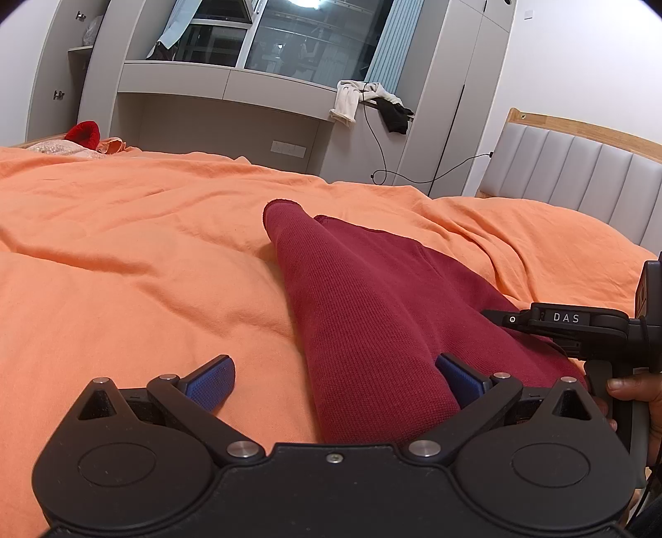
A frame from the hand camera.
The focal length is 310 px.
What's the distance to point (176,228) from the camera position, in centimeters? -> 29.0 centimetres
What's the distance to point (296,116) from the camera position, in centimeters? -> 201.1 centimetres
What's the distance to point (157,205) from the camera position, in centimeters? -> 32.5 centimetres
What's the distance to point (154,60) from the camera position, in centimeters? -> 117.3 centimetres
